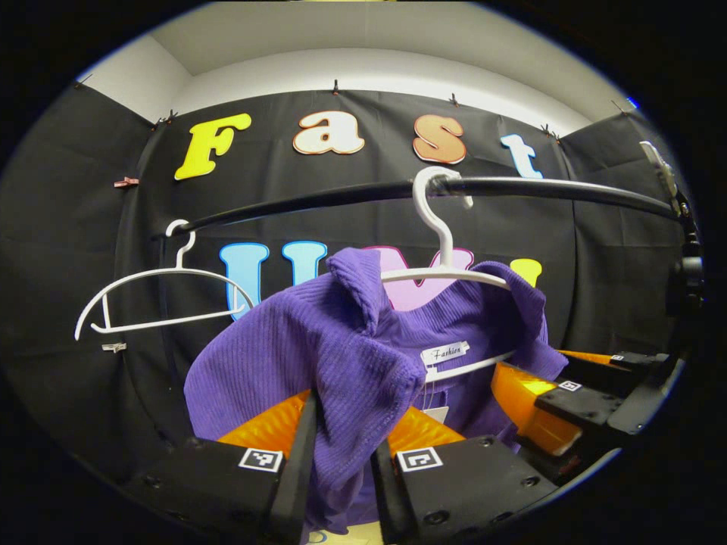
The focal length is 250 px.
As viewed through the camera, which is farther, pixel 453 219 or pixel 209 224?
pixel 453 219

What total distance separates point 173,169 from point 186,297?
0.571 meters

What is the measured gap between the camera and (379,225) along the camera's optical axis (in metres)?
0.698

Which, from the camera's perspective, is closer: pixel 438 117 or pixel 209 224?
pixel 209 224

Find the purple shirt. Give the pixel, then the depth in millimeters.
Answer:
[326,356], 115 millimeters

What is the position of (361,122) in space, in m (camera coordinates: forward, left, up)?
(0.727, -0.008, 0.623)

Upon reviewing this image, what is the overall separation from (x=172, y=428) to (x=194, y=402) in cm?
112.9

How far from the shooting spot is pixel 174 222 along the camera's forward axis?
1.012ft

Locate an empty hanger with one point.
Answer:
(159, 299)

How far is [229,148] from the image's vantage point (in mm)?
668

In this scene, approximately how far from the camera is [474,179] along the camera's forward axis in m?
0.168

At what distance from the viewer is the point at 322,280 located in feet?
0.487

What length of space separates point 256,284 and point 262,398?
23.71 inches

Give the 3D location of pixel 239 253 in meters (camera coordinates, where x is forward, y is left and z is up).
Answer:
(0.659, 0.371, 0.066)

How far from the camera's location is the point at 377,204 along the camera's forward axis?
703 millimetres

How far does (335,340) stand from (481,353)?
17.2cm

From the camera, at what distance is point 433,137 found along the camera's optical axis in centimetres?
73.2

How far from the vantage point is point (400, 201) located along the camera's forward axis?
707 millimetres

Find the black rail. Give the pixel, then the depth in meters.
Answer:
(537, 188), 0.148 meters

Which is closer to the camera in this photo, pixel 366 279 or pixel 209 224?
pixel 366 279
